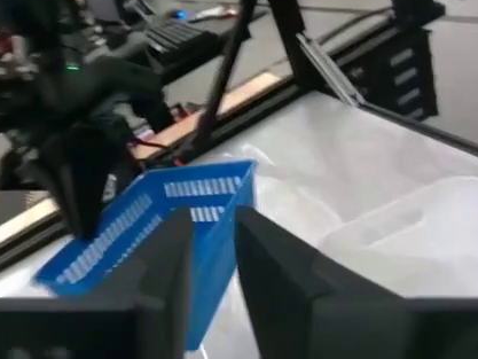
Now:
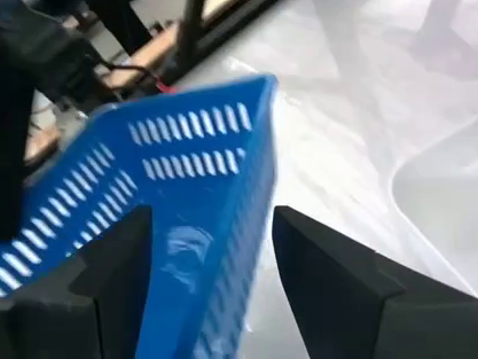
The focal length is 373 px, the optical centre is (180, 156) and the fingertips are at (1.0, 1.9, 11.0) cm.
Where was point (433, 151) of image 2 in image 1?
[352, 227]
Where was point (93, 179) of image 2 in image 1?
[136, 215]
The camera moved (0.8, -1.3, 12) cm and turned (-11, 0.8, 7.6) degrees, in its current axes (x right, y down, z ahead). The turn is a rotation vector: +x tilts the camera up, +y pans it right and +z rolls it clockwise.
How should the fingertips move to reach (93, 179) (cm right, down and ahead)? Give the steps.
Same point in image 1: (136, 215)
Lens distortion: small
Corrected for the turn = (136, 215) rotated by (11, -0.8, -7.6) degrees = (135, 149)
Parallax in x = 135 - 93 = 42 px
Pixels from centre = 135 - 180 = -45 px
Depth = (focal length * move right - pixels from centre * move ahead) / parallax = (373 * 0.8 - (-45) * 12) / 42 = (298.4 - (-540)) / 42 = 838.4 / 42 = 20.0 cm
Right of the camera = (x - centre x) * depth / focal length = (93 - 180) * 20.0 / 373 = -4.7 cm
Down from the camera = (y - centre y) * depth / focal length = (179 - 156) * 20.0 / 373 = 1.2 cm
From the fingertips = (right, down, depth) - fingertips = (-4.7, 1.2, 20.0) - (1.0, 1.9, 11.0) = (-5.7, -0.7, 9.0) cm
Between the fingers? no
